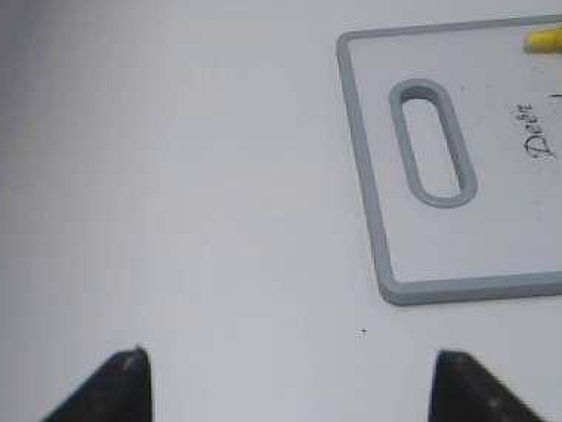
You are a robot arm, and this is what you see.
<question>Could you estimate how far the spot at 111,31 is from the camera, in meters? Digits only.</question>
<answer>0.576</answer>
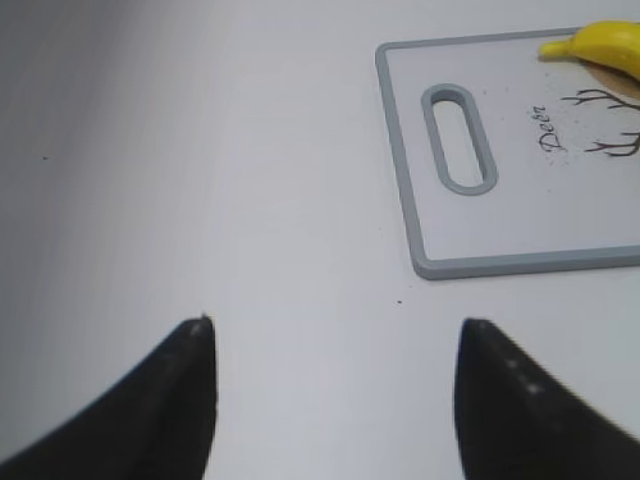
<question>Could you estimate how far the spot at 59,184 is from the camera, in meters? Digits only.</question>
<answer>0.470</answer>
